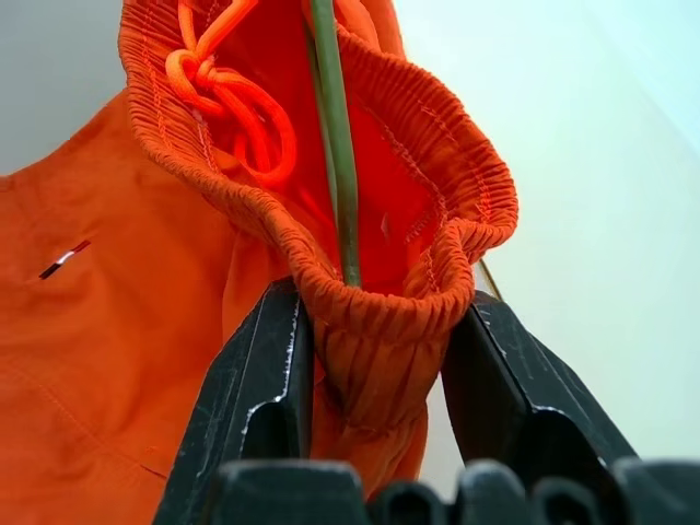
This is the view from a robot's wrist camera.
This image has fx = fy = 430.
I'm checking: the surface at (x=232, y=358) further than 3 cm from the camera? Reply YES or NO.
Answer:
YES.
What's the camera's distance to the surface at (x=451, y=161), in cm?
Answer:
10 cm.
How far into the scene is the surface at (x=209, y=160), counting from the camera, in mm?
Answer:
110 mm.
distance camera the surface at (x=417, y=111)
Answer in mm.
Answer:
106 mm.
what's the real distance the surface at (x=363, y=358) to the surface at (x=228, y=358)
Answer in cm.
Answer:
2 cm.
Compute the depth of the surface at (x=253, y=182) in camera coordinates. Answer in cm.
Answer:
12 cm.
